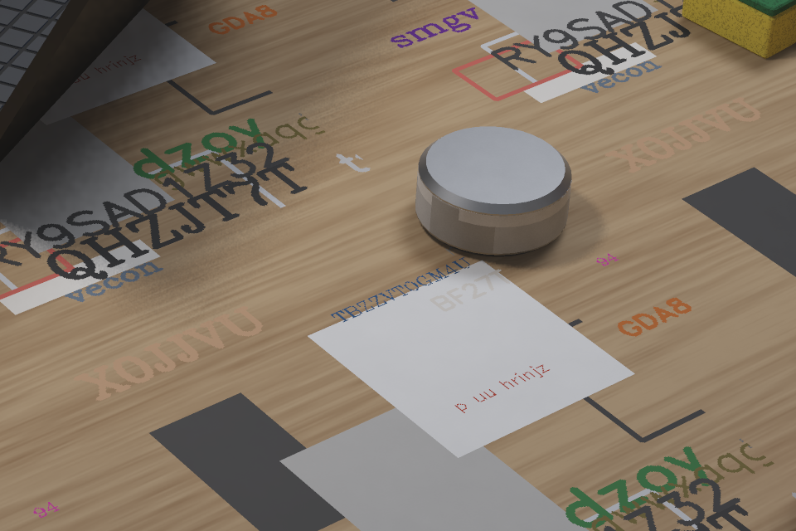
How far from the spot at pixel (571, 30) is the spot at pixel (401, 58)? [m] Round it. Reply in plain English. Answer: About 0.1 m.
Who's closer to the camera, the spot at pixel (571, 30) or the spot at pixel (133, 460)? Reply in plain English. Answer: The spot at pixel (133, 460) is nearer the lens.
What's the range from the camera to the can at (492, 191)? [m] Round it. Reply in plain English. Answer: 1.7 m, roughly.
